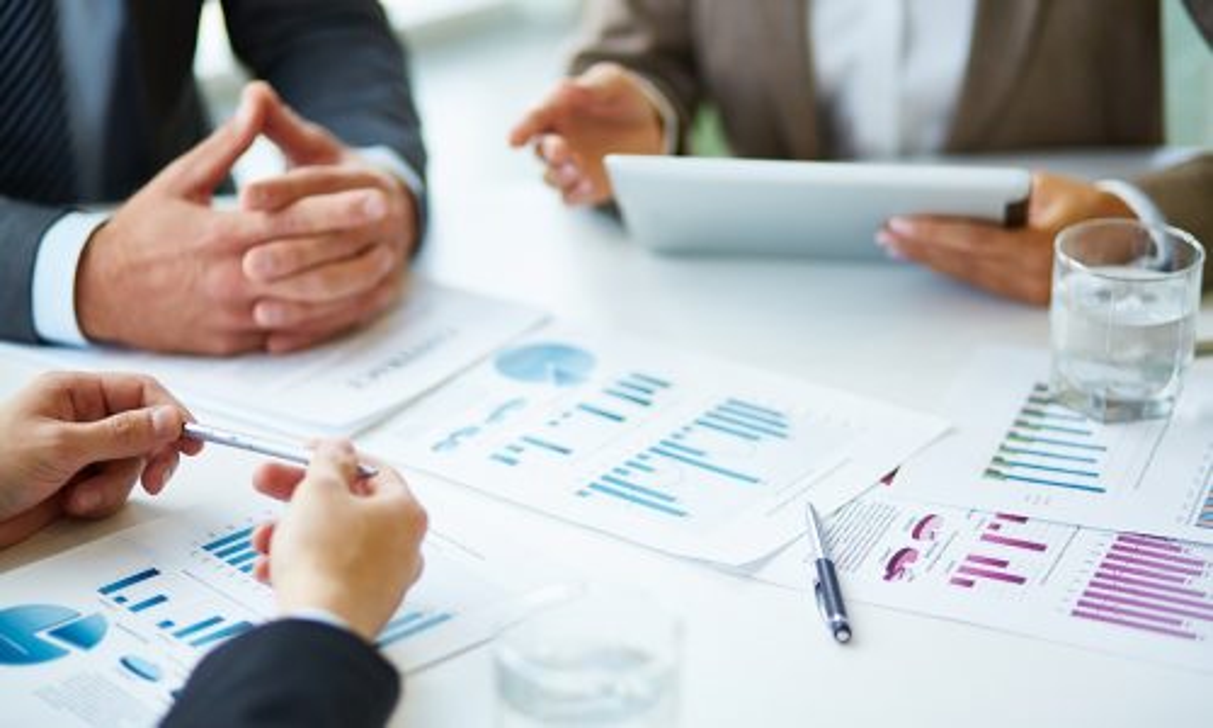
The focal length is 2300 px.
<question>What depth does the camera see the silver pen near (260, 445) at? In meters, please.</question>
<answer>1.165 meters</answer>
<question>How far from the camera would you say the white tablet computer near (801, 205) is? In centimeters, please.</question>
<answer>135.6 centimeters</answer>
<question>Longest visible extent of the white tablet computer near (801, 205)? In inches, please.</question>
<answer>9.4 inches</answer>
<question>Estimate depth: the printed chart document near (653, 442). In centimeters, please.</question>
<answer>120.9 centimeters</answer>
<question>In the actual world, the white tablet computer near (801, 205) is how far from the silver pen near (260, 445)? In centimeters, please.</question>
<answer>37.3 centimeters</answer>
